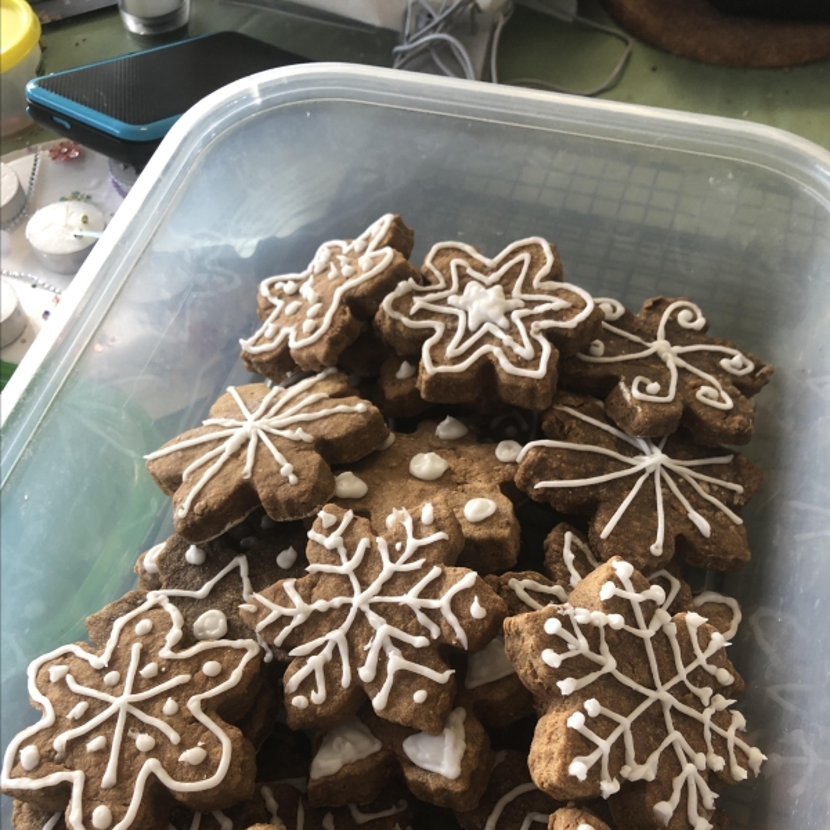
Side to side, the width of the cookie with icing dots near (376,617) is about 0.07 m.
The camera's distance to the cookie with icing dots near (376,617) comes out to 0.40 m.
